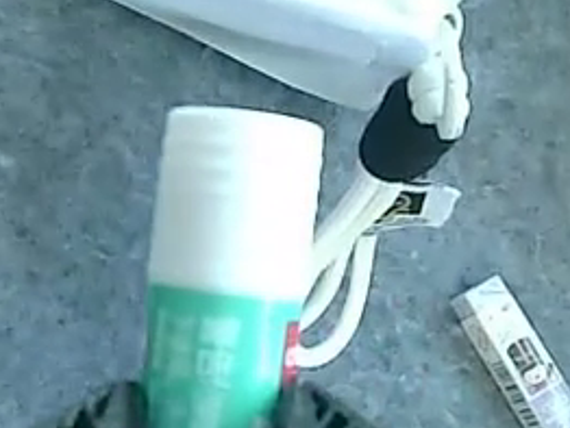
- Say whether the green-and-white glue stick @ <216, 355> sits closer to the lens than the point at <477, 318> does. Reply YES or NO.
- YES
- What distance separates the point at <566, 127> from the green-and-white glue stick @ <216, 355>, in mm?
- 289 millimeters
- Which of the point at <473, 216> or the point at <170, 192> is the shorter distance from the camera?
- The point at <170, 192>
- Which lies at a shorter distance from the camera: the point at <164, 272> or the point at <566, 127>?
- The point at <164, 272>
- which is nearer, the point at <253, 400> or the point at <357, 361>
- The point at <253, 400>
